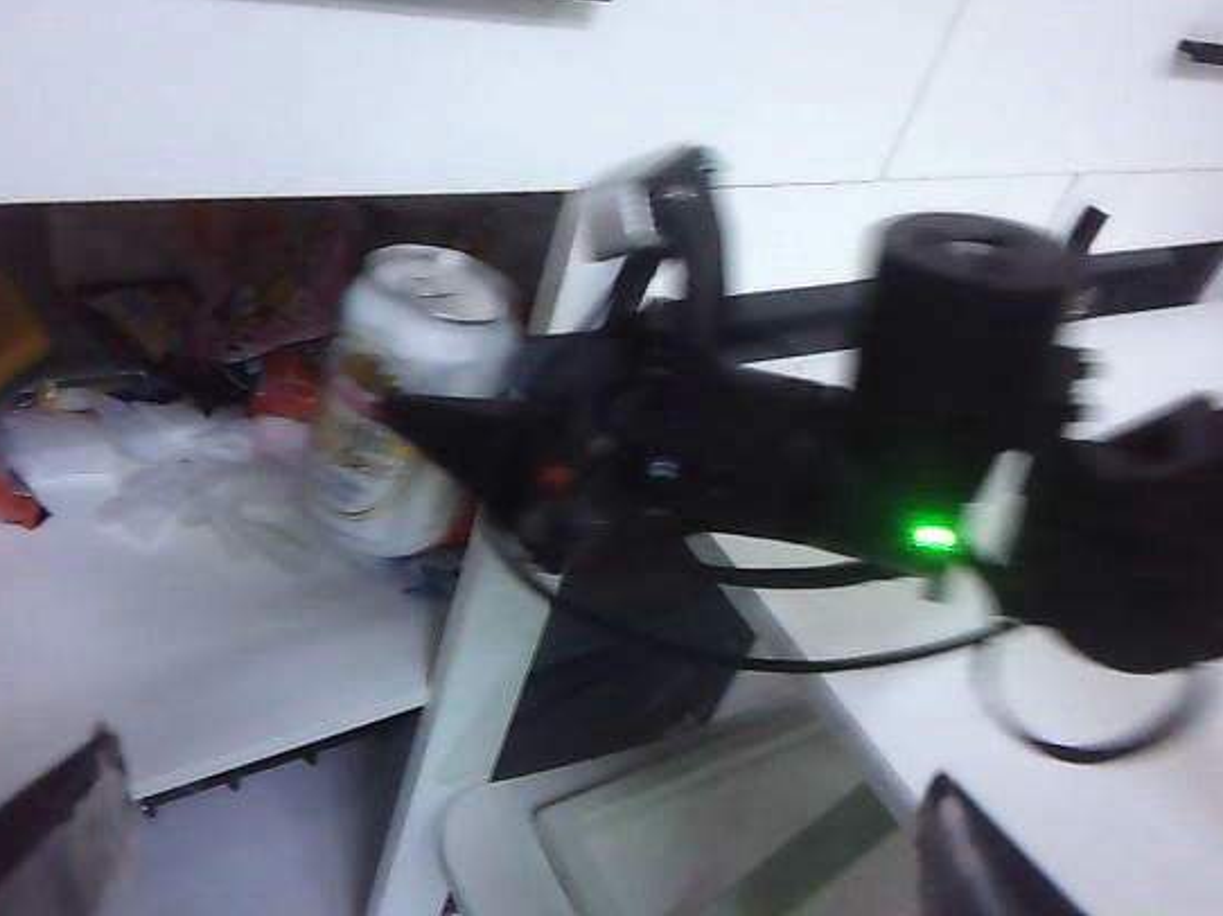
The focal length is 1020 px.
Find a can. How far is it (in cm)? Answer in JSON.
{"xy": [427, 328], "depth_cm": 37.1}
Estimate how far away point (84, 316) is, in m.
0.899
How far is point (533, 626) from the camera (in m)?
0.716
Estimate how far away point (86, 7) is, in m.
0.334
